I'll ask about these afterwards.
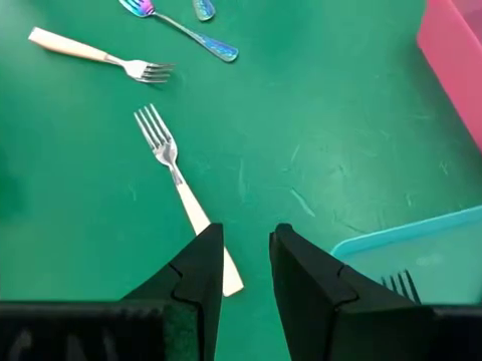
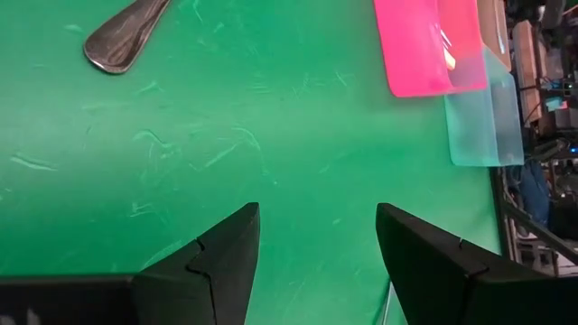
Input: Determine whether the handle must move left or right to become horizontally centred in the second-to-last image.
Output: right
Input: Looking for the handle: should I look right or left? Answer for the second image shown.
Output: left
